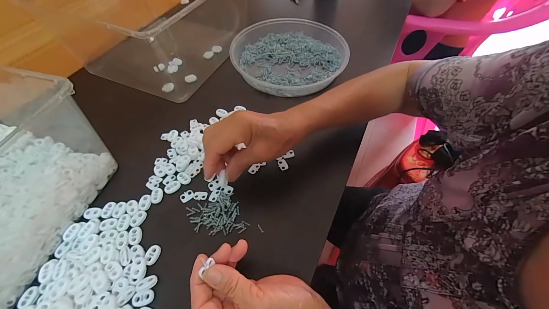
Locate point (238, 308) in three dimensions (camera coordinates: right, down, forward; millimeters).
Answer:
(-30, 131, 197)

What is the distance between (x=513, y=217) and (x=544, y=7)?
0.943 meters

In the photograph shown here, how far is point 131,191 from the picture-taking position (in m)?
0.331

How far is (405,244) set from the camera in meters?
0.288

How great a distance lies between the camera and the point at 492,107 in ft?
0.750

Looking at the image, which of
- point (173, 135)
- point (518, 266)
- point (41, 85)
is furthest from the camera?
point (41, 85)

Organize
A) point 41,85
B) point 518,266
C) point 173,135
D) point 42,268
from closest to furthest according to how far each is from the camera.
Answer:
1. point 518,266
2. point 42,268
3. point 173,135
4. point 41,85

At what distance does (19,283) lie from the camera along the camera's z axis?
0.258m

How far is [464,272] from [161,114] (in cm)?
47.2

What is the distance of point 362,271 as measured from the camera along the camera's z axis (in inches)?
13.91

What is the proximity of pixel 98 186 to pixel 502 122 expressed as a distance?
490 millimetres

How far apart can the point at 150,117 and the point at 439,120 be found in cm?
44.9

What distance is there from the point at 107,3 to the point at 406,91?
0.634m

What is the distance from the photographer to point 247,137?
0.252m

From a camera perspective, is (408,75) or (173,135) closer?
(408,75)

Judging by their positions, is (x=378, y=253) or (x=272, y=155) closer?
(x=272, y=155)

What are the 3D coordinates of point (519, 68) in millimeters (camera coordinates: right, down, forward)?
(220, -77, 207)

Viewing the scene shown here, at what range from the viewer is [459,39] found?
945mm

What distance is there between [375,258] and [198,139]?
12.61 inches

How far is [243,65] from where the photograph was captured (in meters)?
0.488

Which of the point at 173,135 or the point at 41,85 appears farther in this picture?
the point at 41,85

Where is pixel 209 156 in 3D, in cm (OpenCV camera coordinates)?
(-7.2, 0.3, 25.8)

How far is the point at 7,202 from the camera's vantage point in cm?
29.0
